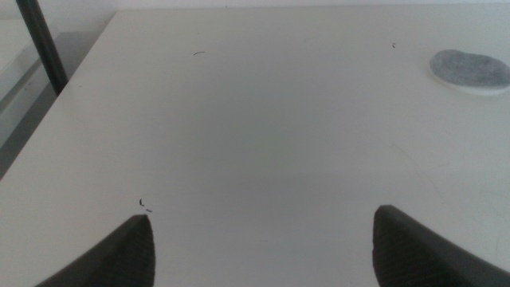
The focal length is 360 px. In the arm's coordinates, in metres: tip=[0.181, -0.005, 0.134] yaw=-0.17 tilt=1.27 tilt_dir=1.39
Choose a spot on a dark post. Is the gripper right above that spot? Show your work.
Dark post: at (44, 44)
Going straight down, the gripper lands: below the picture
Gap right in the picture ≈ -0.222 m
Gap up in the picture ≈ 0.293 m
Picture right, in the arm's axes = (cos(yaw), sin(yaw)) = (cos(-0.17), sin(-0.17)) = (0.986, -0.169)
Picture up, in the arm's axes = (-sin(yaw), cos(yaw)) = (0.169, 0.986)
Move = gap right × picture right + gap up × picture up = -0.222 × (0.986, -0.169) + 0.293 × (0.169, 0.986) = (-0.169, 0.326) m
Goal = tip + move = (0.181, -0.005) + (-0.169, 0.326) = (0.012, 0.321) m
Distance to move = √((-0.169)² + 0.326²) = 0.367 m
Lined up (within 0.02 m)? 0.367 ≥ 0.02, so no
